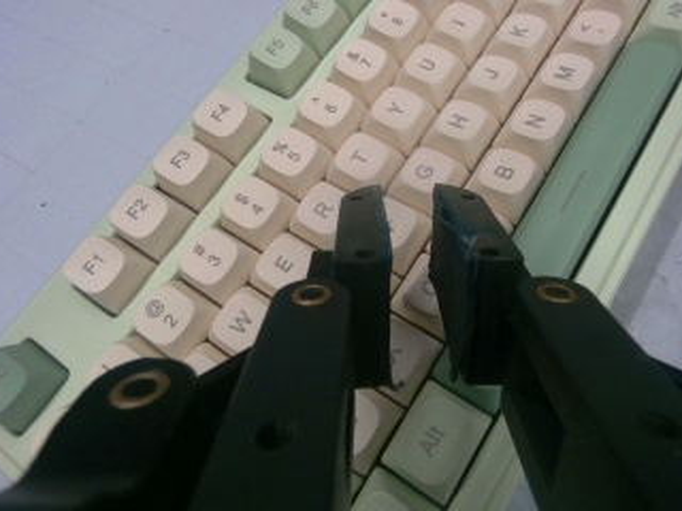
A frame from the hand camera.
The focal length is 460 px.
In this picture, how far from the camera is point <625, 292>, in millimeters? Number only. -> 128
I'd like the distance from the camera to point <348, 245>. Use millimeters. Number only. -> 85
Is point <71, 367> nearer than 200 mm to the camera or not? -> Yep.
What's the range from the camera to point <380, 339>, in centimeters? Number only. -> 8.3
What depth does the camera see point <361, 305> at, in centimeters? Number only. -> 8.2
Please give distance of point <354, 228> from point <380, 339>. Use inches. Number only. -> 0.9
